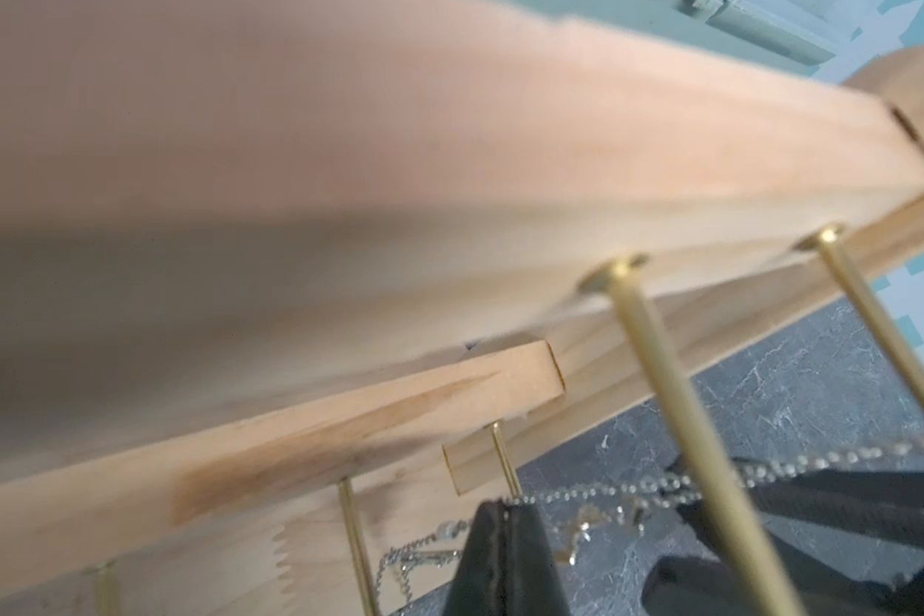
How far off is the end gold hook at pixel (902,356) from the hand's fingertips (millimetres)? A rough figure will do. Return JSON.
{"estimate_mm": 71}
